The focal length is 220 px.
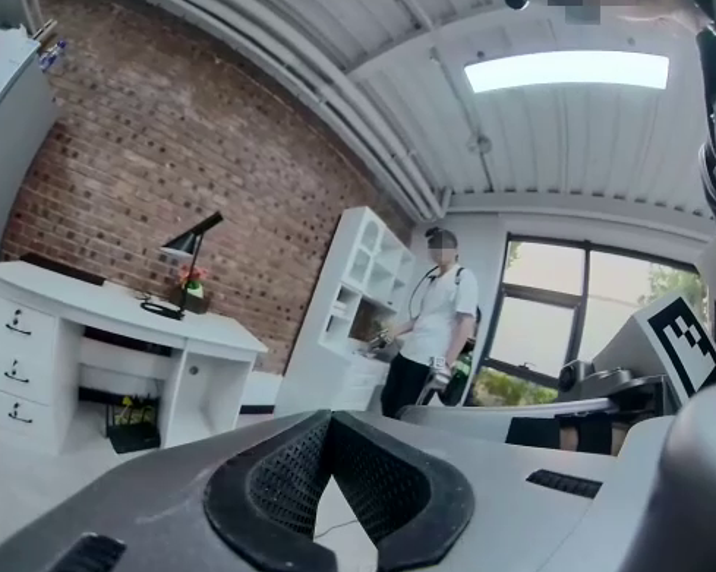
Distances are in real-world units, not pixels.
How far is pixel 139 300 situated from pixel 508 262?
3.27 metres

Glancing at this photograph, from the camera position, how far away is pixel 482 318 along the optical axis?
7.045 feet

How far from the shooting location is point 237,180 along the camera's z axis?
1240mm

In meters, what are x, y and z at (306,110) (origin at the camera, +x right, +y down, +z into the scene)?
(-0.369, -1.440, 1.529)

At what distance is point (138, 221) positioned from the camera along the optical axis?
2.739 ft

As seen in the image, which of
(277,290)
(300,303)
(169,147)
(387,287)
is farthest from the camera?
(387,287)

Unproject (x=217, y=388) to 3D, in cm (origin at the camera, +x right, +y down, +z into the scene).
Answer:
(-80.8, 59.5, 104.6)

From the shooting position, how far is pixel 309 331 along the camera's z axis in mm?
1636

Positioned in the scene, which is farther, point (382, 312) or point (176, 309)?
point (382, 312)

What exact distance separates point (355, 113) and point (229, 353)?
6.130 feet

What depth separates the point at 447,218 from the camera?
271.7cm

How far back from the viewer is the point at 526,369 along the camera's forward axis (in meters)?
1.97

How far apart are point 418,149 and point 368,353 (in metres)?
2.09

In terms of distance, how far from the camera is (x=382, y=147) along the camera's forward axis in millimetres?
1815

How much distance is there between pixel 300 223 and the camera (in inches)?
65.25

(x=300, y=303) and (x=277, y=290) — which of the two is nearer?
(x=277, y=290)

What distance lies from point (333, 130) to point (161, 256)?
1695mm

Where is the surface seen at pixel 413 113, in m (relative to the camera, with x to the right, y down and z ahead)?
(0.531, -1.540, 1.731)

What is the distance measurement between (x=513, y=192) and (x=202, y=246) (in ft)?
9.86

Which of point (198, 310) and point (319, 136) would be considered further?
point (319, 136)

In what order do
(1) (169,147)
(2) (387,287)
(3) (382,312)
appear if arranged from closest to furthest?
1. (1) (169,147)
2. (2) (387,287)
3. (3) (382,312)

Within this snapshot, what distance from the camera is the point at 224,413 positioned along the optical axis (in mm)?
920

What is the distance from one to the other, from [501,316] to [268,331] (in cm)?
240.8
